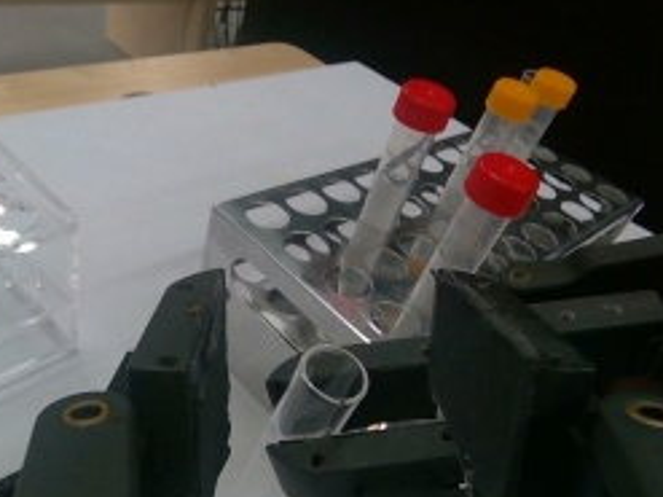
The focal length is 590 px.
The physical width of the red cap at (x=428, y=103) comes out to 2 centimetres.
